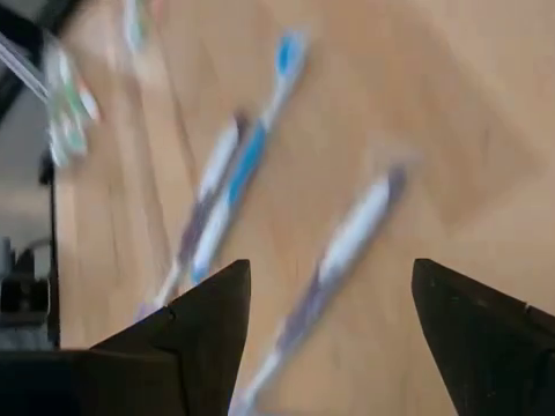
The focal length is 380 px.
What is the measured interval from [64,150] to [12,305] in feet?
0.663

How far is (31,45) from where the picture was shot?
0.586 m

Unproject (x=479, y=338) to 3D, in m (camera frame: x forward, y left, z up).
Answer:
(0.071, -0.040, -0.026)

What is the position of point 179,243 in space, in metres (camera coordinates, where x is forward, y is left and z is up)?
(0.286, 0.074, -0.027)

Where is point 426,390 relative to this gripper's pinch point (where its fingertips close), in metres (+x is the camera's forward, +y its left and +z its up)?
(0.047, -0.048, -0.059)

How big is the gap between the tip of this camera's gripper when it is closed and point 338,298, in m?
0.089

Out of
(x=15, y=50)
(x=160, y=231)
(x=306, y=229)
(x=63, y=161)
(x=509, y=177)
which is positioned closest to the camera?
(x=509, y=177)

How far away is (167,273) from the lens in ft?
0.949

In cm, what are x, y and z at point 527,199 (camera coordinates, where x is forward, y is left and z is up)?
(14.6, -10.2, 0.4)

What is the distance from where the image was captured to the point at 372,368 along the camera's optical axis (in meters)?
0.172

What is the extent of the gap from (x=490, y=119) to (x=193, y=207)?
20.5cm

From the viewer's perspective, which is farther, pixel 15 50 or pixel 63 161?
pixel 15 50

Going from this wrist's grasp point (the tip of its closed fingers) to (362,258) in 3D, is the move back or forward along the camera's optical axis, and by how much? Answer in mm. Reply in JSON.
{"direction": "forward", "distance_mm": 79}

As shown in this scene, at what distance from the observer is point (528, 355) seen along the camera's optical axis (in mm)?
58

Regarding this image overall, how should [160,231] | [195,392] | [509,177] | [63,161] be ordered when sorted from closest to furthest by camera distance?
[195,392] → [509,177] → [160,231] → [63,161]

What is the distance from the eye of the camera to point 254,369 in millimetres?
215

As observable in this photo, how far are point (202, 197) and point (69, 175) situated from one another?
0.868 feet

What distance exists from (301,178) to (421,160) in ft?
0.237

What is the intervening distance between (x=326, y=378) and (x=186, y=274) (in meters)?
0.130

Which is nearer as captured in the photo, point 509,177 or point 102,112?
point 509,177

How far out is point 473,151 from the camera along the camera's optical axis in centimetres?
16.4

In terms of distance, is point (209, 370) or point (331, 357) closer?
point (209, 370)

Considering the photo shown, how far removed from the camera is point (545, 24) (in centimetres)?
15.5

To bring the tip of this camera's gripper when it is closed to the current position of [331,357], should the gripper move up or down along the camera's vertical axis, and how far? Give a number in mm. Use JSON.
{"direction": "down", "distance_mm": 57}

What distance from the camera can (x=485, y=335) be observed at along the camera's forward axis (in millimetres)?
69

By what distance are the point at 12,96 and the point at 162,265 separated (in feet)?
1.850

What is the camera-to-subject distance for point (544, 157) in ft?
0.477
